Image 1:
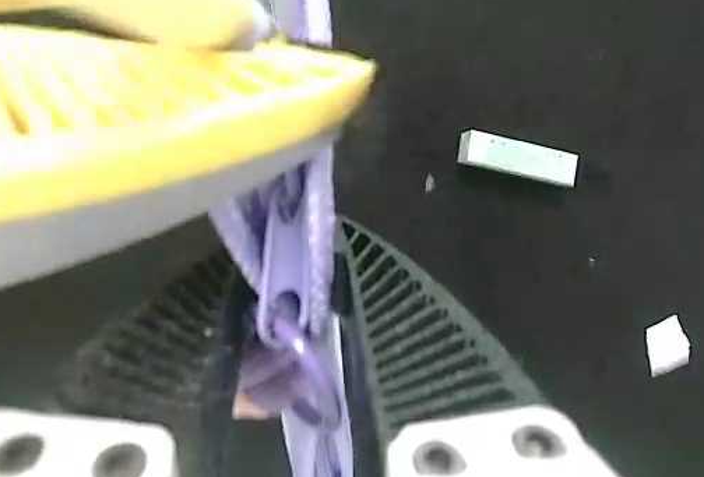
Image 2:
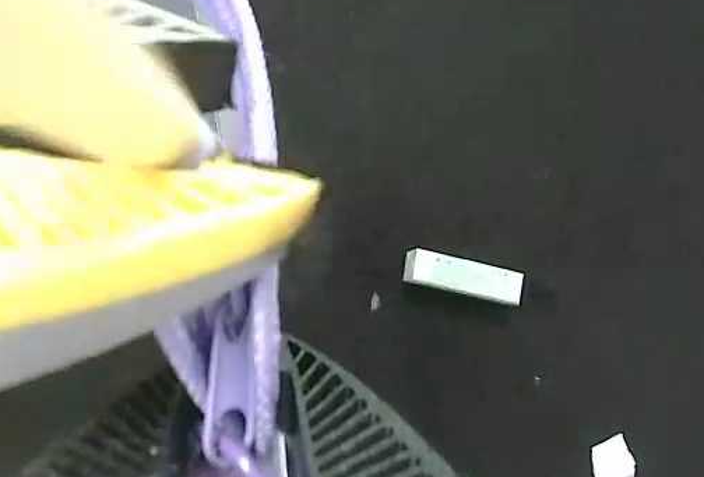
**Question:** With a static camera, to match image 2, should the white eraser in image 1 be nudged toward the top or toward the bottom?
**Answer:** toward the bottom

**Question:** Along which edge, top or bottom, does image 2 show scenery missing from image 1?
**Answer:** top

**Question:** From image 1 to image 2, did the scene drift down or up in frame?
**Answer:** down

